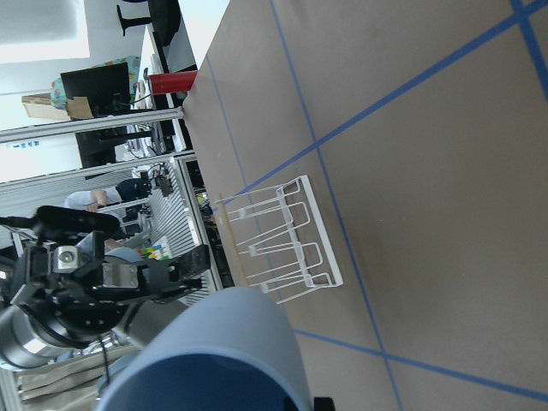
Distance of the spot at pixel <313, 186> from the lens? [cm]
77.0 cm

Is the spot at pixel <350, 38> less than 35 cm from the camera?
no

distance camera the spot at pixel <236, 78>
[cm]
97.0 cm

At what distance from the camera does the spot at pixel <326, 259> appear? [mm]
793 mm

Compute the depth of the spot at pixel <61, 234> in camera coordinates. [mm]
385 mm

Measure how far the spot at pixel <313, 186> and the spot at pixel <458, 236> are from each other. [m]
0.326 m

